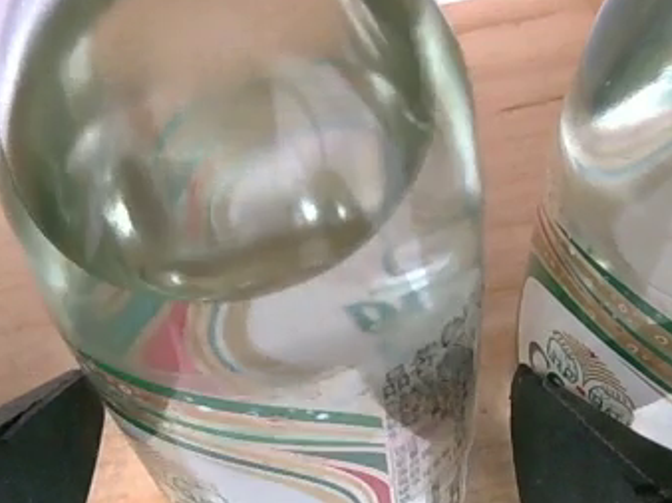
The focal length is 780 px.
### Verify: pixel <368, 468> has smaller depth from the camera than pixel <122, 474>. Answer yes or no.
Yes

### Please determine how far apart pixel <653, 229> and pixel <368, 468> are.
About 5.3 centimetres

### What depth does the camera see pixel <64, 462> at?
About 12.9 centimetres

